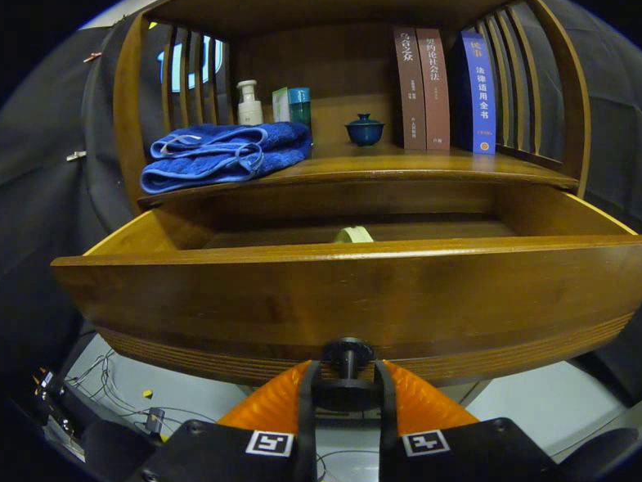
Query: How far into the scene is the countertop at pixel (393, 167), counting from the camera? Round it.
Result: approximately 24 cm
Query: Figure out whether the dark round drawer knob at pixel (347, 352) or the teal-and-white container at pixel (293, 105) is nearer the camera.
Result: the dark round drawer knob
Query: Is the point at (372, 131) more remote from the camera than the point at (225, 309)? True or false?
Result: true
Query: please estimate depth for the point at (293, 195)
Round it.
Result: approximately 42 cm
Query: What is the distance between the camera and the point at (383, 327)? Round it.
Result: approximately 12 cm
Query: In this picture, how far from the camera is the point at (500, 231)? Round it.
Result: approximately 32 cm
